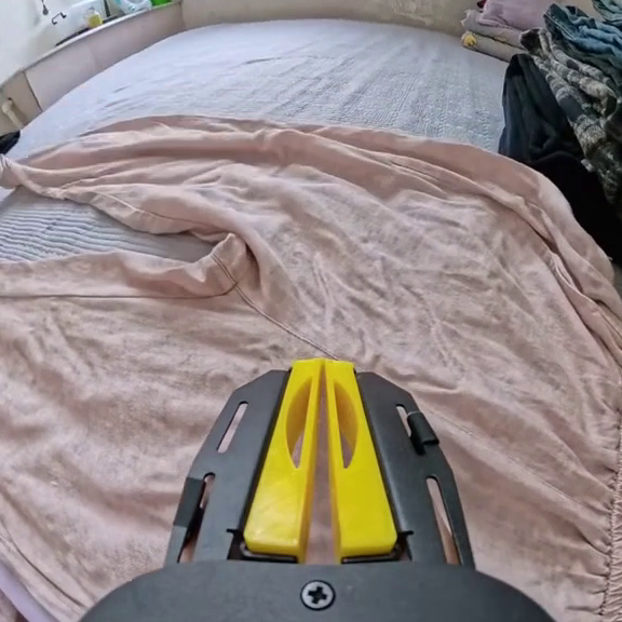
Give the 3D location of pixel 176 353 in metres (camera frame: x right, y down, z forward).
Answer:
(-0.092, 0.027, 0.195)

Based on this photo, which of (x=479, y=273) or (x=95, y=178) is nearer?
(x=479, y=273)

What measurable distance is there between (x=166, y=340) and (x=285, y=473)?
0.165 metres

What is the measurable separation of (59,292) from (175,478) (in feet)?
0.705

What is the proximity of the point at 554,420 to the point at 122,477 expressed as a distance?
0.281 metres

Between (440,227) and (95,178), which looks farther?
(95,178)

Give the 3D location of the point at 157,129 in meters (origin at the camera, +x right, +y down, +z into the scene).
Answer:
(-0.248, -0.303, 0.421)

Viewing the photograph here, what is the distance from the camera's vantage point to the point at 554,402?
0.156 meters

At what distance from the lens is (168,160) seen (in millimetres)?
358

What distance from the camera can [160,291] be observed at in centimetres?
22.4

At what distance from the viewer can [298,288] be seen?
0.216 meters

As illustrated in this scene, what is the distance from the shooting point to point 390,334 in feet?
0.634

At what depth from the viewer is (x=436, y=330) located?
0.642 feet

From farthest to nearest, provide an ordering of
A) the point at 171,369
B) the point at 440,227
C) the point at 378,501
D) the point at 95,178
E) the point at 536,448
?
the point at 95,178
the point at 440,227
the point at 171,369
the point at 536,448
the point at 378,501

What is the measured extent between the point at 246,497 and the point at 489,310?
20.3 centimetres

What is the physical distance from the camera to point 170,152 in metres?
0.366

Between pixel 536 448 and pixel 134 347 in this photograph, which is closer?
pixel 536 448

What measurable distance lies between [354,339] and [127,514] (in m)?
0.182

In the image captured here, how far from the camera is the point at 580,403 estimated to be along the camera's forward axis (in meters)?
0.151

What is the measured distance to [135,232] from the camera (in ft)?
0.909

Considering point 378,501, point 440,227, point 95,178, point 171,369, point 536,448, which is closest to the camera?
point 378,501

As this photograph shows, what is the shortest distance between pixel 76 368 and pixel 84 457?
70 millimetres

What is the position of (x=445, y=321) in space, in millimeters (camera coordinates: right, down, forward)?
(93, 5, 199)
